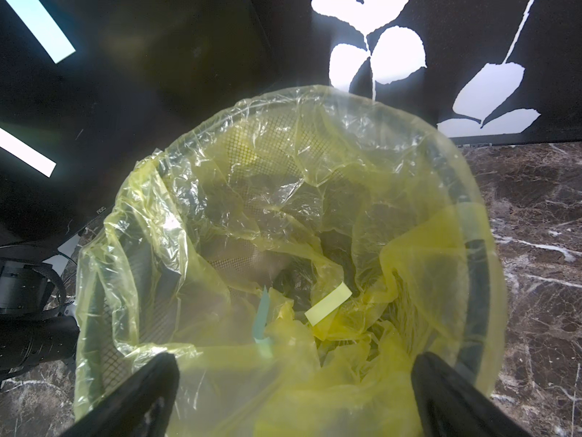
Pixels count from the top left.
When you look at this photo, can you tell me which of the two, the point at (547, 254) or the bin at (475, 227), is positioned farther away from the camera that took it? My answer is the point at (547, 254).
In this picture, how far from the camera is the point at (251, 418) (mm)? The point at (251, 418) sits about 129 millimetres away.
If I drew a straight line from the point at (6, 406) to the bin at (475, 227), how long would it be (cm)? It's about 82.1 centimetres.
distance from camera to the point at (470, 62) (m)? Its depth is about 0.347 metres.
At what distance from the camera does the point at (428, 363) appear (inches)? Approximately 3.2 inches.
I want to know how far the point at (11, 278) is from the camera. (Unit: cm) 30.2 centimetres.
